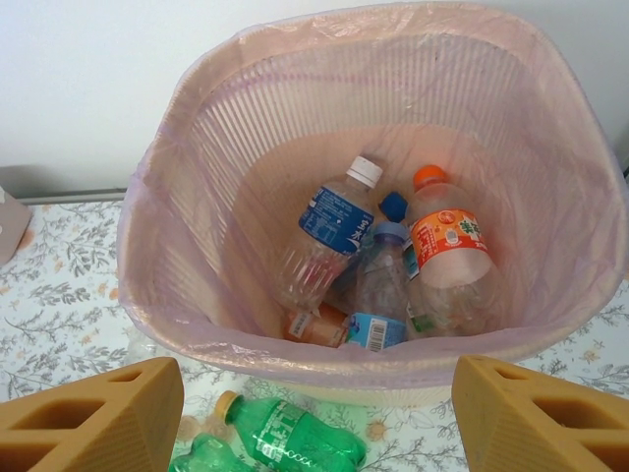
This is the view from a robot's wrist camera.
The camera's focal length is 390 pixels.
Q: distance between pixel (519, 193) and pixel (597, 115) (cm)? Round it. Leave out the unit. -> 33
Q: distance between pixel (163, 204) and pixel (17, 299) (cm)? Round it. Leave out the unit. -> 51
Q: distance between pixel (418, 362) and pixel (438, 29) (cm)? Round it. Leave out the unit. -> 24
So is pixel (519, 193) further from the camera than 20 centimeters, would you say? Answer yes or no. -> Yes
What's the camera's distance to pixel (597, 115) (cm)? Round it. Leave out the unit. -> 49
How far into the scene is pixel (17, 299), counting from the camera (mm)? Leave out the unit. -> 580
